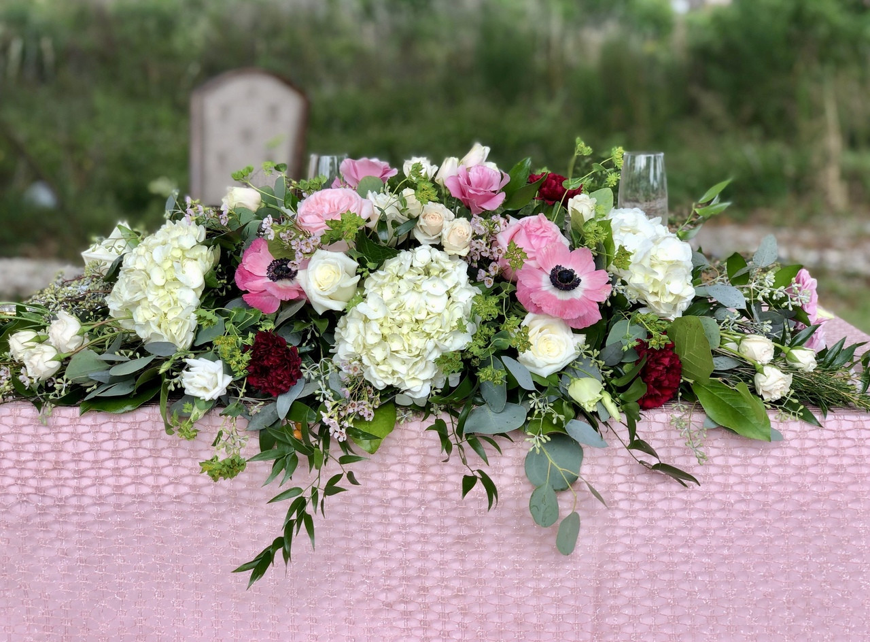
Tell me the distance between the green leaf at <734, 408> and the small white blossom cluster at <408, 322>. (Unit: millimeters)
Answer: around 347 mm
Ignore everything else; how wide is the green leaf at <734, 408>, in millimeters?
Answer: around 46 mm
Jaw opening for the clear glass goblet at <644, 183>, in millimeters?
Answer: around 60 mm
